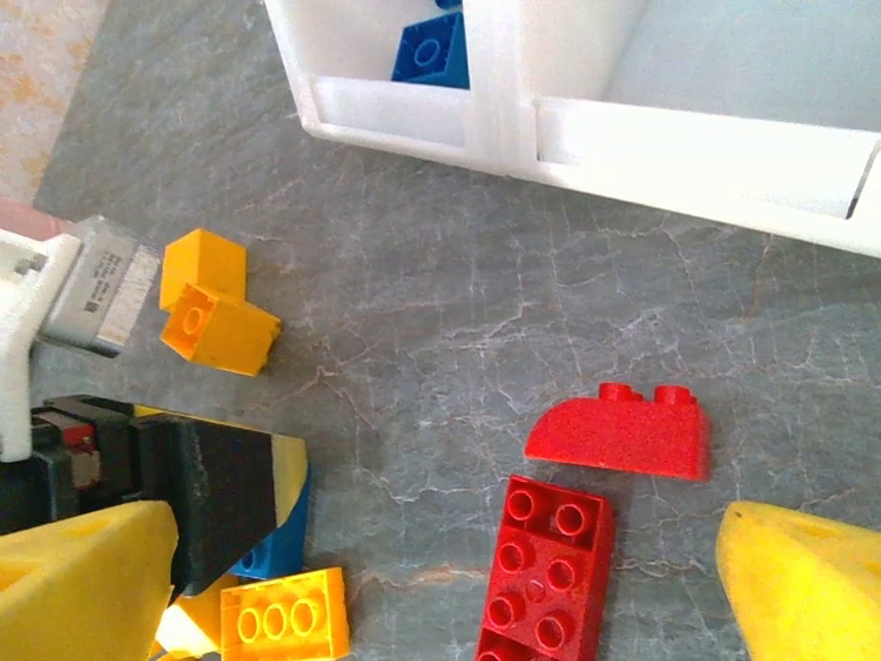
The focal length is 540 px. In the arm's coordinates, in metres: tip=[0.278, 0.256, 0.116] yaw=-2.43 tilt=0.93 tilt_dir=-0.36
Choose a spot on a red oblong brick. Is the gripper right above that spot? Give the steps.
Red oblong brick: pixel (544, 572)
Spot straight below the gripper: (596, 520)
Error right in the picture ≈ -0.017 m
Error up in the picture ≈ -0.015 m
Picture right, in the arm's axes = (cos(yaw), sin(yaw)) = (cos(-2.43), sin(-2.43)) = (-0.757, -0.653)
Picture up, in the arm's axes = (-sin(yaw), cos(yaw)) = (0.653, -0.757)
Move = error right * picture right + error up * picture up = -0.017 * (-0.757, -0.653) + (-0.015) * (0.653, -0.757) = (0.003, 0.022) m
New position = tip + move = (0.278, 0.256) + (0.003, 0.022) = (0.281, 0.278) m
Length of the move = sqrt(0.003^2 + 0.022^2) = 0.022 m
Lined up (within 0.02 m)? 0.022 >= 0.02, so no
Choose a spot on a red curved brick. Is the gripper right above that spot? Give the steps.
Red curved brick: pixel (620, 434)
Spot straight below the gripper: (596, 520)
Error right in the picture ≈ 0.013 m
Error up in the picture ≈ 0.023 m
Picture right, in the arm's axes = (cos(yaw), sin(yaw)) = (cos(-2.43), sin(-2.43)) = (-0.757, -0.653)
Picture up, in the arm's axes = (-sin(yaw), cos(yaw)) = (0.653, -0.757)
Move = error right * picture right + error up * picture up = 0.013 * (-0.757, -0.653) + 0.023 * (0.653, -0.757) = (0.005, -0.026) m
New position = tip + move = (0.278, 0.256) + (0.005, -0.026) = (0.283, 0.230) m
Length of the move = sqrt(0.005^2 + (-0.026)^2) = 0.026 m
Lined up (within 0.02 m)? 0.026 >= 0.02, so no
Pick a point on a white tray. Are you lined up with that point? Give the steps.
White tray: pixel (510, 117)
Spot straight below the gripper: (596, 520)
Error right in the picture ≈ -0.006 m
Error up in the picture ≈ 0.126 m
Picture right, in the arm's axes = (cos(yaw), sin(yaw)) = (cos(-2.43), sin(-2.43)) = (-0.757, -0.653)
Picture up, in the arm's axes = (-sin(yaw), cos(yaw)) = (0.653, -0.757)
Move = error right * picture right + error up * picture up = -0.006 * (-0.757, -0.653) + 0.126 * (0.653, -0.757) = (0.087, -0.091) m
New position = tip + move = (0.278, 0.256) + (0.087, -0.091) = (0.365, 0.165) m
Length of the move = sqrt(0.087^2 + (-0.091)^2) = 0.126 m
Lined up (within 0.02 m)? 0.126 >= 0.02, so no
